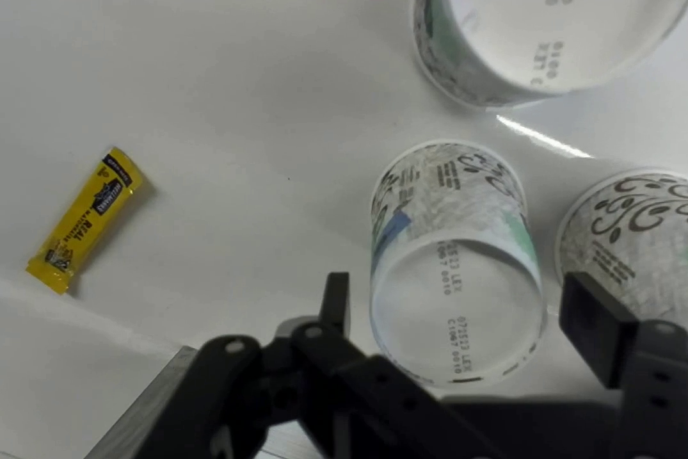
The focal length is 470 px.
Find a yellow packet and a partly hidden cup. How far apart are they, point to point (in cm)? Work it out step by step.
Yellow packet: at (116, 180), depth ≈ 27.4 cm
Partly hidden cup: at (651, 235), depth ≈ 19.5 cm
Offset in the image plane ≈ 26.7 cm
Depth offset = 27.4 - 19.5 = 7.9 cm
Distance = √(offset in the image plane² + depth offset²) = √(26.7² + 7.9²) = 27.8 cm
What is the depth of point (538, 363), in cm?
29.0
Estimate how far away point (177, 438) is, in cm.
8.3
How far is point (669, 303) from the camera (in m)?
0.17
